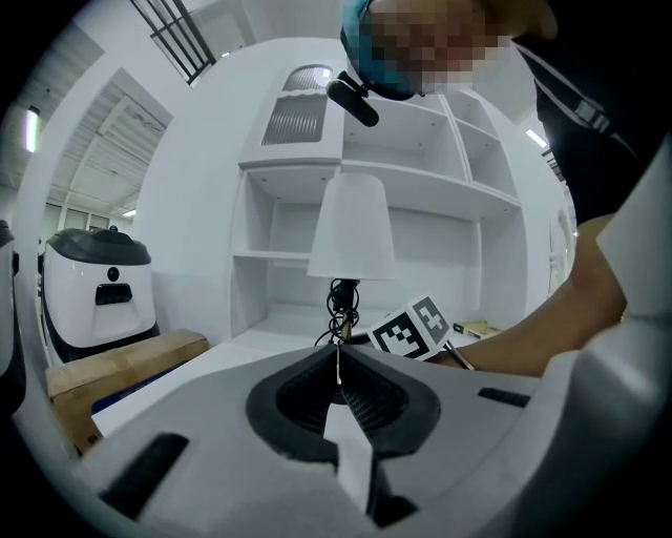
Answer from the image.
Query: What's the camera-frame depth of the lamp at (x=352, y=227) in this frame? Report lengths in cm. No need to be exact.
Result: 22cm
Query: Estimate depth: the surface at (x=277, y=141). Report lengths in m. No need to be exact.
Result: 0.37m
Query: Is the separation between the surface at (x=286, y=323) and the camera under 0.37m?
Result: no
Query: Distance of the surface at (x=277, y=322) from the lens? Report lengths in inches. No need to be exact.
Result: 22in
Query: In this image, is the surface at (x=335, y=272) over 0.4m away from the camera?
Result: no
